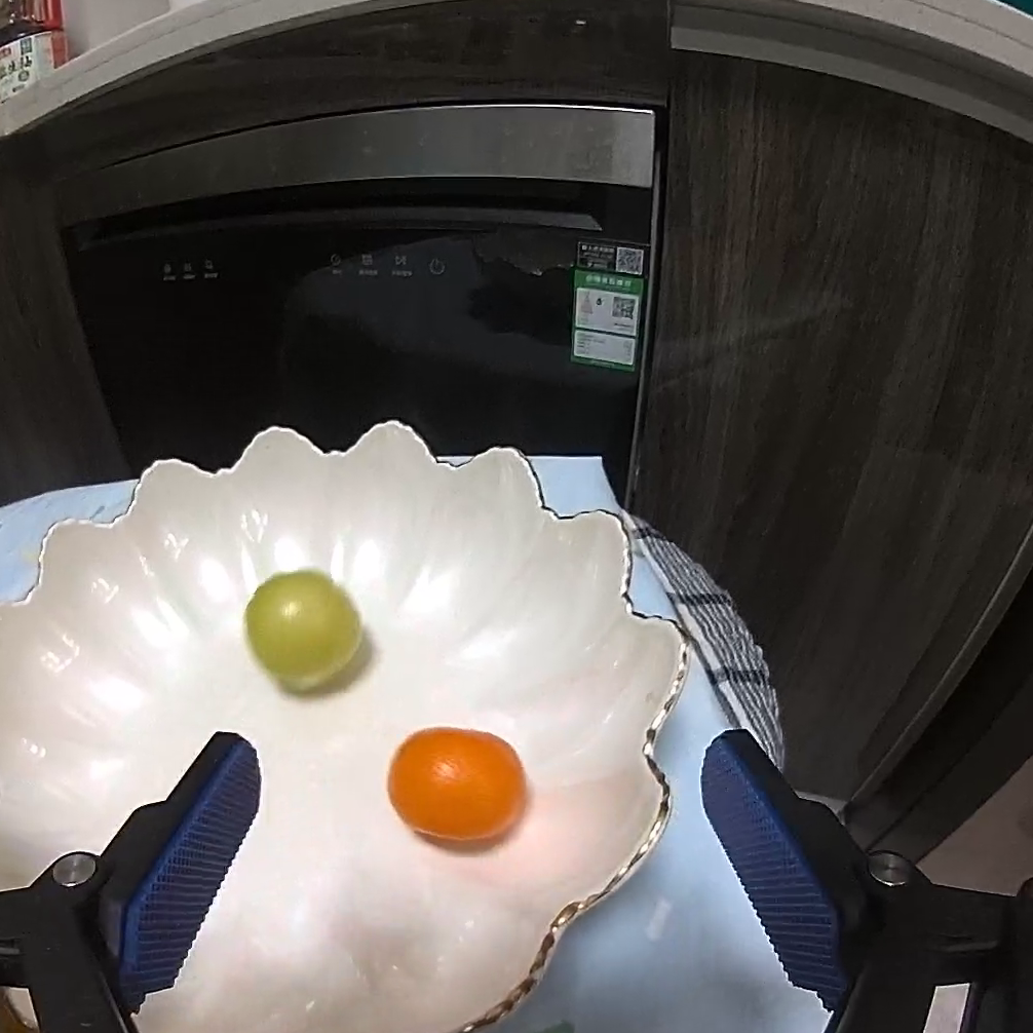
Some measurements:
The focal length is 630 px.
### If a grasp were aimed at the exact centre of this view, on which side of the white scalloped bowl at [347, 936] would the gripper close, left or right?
Right

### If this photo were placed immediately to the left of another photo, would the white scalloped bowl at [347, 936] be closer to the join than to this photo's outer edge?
No

